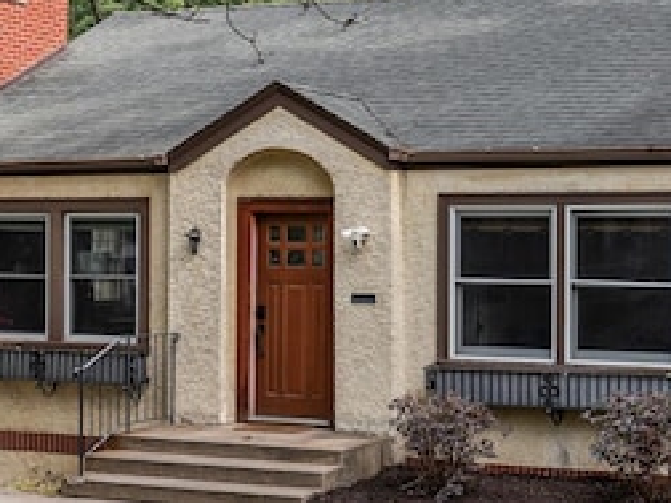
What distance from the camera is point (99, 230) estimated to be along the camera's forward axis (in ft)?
45.0

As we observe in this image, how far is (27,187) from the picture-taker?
14.0 m

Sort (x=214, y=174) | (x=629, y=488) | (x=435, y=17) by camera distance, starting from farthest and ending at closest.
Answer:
1. (x=435, y=17)
2. (x=214, y=174)
3. (x=629, y=488)

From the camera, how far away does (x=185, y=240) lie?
1292 cm

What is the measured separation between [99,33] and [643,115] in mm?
8415

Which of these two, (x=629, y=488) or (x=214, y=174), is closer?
(x=629, y=488)

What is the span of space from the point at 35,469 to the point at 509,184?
226 inches

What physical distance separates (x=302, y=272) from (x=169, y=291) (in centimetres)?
137

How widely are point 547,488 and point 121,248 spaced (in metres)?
5.04

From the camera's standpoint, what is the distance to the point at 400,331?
39.6 ft

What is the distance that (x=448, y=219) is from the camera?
11.9 m

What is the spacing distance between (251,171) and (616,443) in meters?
4.51

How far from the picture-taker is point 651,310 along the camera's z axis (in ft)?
37.2

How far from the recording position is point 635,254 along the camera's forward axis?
37.3 feet

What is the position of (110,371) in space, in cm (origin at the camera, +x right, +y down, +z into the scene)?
(-217, 116, 1309)

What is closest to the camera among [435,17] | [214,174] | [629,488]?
[629,488]

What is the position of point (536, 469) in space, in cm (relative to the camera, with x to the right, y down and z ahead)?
(177, 192, 1162)

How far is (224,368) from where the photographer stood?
1279 centimetres

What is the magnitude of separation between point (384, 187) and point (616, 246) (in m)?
2.14

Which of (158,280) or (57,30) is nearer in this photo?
(158,280)

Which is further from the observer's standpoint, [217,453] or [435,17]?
[435,17]

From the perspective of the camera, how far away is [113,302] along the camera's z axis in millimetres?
13617

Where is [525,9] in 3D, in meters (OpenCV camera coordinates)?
(2.12, -2.70, 14.76)
